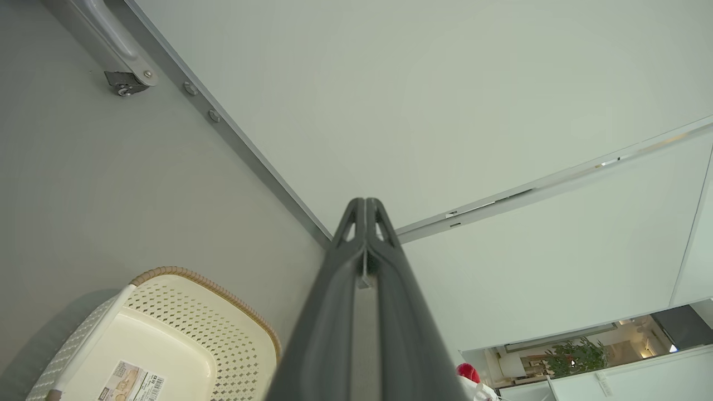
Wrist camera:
Operator: How far from the surface at (337, 43) is the surface at (223, 309)? No need to be exact. Reply in plain English.
Robot: About 559 mm.
Operator: What's the range from the camera to the surface at (618, 263)? No need to be exact. Reply in plain English.
Robot: It's about 969 mm away.
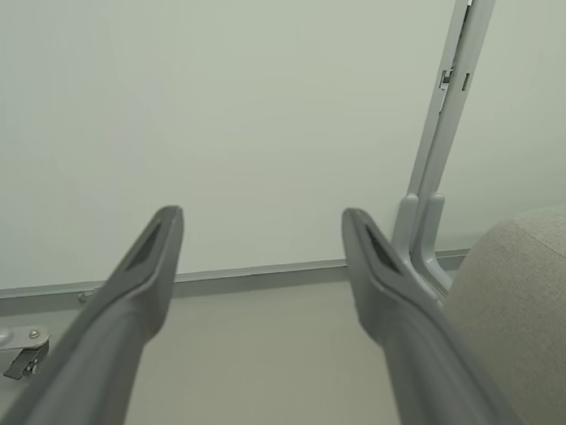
Operator: How far from the surface at (305, 37) is the surface at (230, 248)? No need to be exact. Reply in plain English.
Robot: About 417 mm.
Operator: What's the range from the camera to the surface at (230, 248)? No need to be exact. Reply in plain English.
Robot: It's about 796 mm away.
